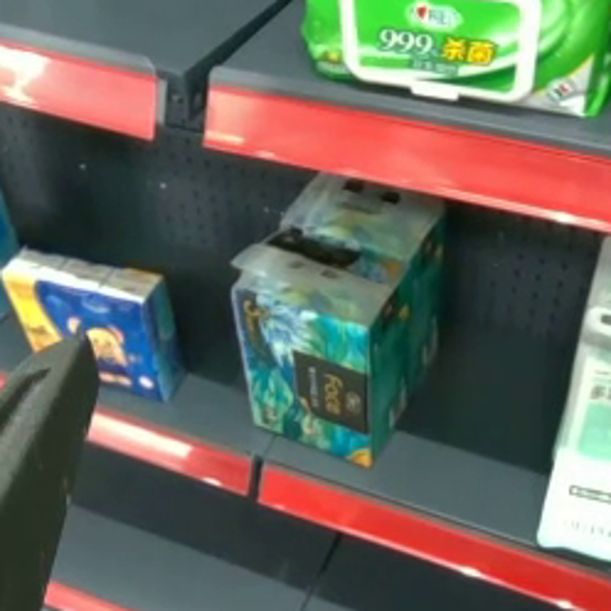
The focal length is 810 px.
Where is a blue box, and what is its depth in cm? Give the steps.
Location: (75, 296)
Opposite edges: (13, 305), (177, 341)
Size in the image = √((177 - 13)² + (341 - 305)²) = 168 px
Physical size ≈ 15.5 cm
Depth = focal length × physical size / size in the image = 810 × 15.5 / 168 = 74.7 cm
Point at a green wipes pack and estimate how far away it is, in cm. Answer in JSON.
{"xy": [481, 23], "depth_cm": 43.3}
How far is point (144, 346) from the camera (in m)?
0.756
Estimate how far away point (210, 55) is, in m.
0.510
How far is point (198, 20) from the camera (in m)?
0.544
